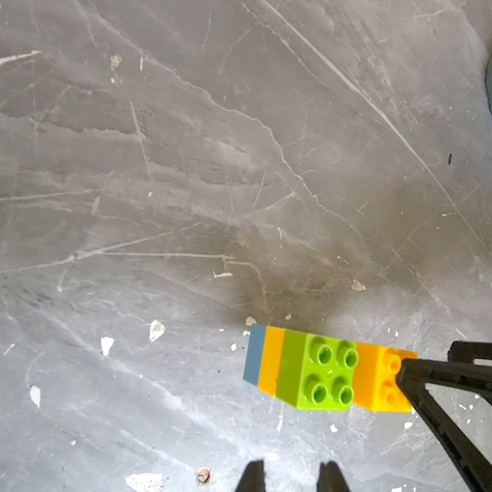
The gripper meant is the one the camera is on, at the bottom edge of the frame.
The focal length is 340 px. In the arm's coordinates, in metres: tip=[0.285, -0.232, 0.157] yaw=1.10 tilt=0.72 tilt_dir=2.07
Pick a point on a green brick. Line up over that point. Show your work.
Green brick: at (319, 377)
Spot straight below the gripper: (190, 392)
Error right in the image ≈ 0.050 m
Error up in the image ≈ 0.016 m
Image right, in the arm's axes = (cos(yaw), sin(yaw)) = (cos(1.10), sin(1.10)) = (0.454, 0.891)
Image up, in the arm's axes = (-sin(yaw), cos(yaw)) = (-0.891, 0.454)
Move = error right · image right + error up · image up = 0.050 · (0.454, 0.891) + 0.016 · (-0.891, 0.454) = (0.008, 0.052) m
Goal = tip + move = (0.285, -0.232) + (0.008, 0.052) = (0.293, -0.180) m
Distance to move = √(0.008² + 0.052²) = 0.053 m
Lined up to begin with (within 0.02 m)? 0.053 ≥ 0.02, so no
